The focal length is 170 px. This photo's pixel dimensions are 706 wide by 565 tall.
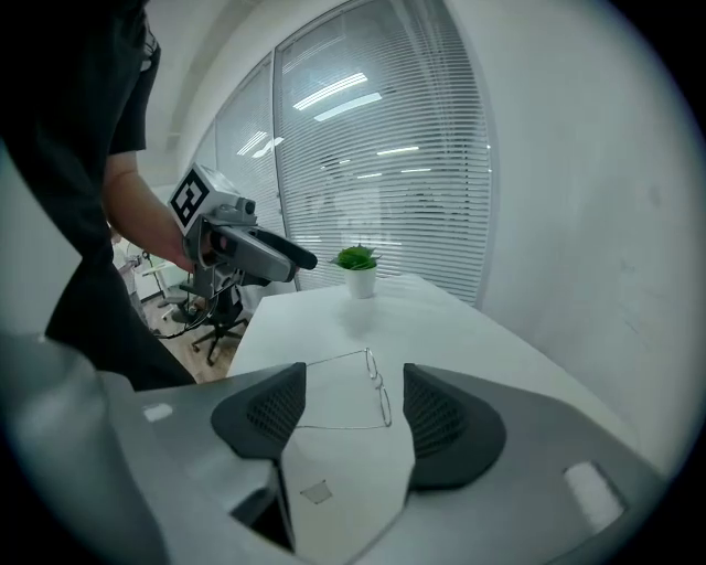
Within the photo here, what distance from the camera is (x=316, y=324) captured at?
40.2 cm

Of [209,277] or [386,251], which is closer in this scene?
[209,277]

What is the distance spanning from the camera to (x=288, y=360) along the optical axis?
0.292 m

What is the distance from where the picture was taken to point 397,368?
26.4 centimetres

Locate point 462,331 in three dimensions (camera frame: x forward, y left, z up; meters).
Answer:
(0.326, -0.244, -0.115)

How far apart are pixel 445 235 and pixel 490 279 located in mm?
252

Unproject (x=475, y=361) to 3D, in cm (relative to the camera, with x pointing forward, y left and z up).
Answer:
(24.7, -22.3, -14.8)

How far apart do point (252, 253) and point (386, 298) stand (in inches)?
16.21

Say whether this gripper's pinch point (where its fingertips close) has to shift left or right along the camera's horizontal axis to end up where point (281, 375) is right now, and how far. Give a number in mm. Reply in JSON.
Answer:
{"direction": "left", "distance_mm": 29}

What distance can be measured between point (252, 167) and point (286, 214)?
52.9 cm

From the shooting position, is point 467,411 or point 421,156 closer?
point 467,411

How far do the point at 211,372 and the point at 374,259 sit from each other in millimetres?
1783

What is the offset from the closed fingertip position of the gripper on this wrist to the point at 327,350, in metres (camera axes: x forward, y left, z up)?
(0.212, 0.046, -0.088)

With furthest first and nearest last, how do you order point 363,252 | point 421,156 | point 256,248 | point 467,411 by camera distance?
1. point 421,156
2. point 363,252
3. point 256,248
4. point 467,411

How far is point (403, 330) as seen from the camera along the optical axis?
35.6 centimetres

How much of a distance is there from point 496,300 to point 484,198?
400mm

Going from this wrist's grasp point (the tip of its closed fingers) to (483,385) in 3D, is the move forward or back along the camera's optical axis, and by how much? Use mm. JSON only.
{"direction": "back", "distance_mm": 55}

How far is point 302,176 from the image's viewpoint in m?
0.834

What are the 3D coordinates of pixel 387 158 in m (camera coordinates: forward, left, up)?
(0.589, -0.141, 0.501)

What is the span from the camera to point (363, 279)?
0.479 meters

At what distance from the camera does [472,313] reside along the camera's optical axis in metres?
0.380

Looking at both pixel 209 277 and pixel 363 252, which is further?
pixel 363 252

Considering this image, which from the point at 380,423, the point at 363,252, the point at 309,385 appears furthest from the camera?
the point at 363,252

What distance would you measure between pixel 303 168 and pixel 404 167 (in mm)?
561

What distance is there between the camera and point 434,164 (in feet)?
1.687

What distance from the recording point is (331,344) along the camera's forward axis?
0.333m

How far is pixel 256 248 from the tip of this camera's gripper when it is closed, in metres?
0.131
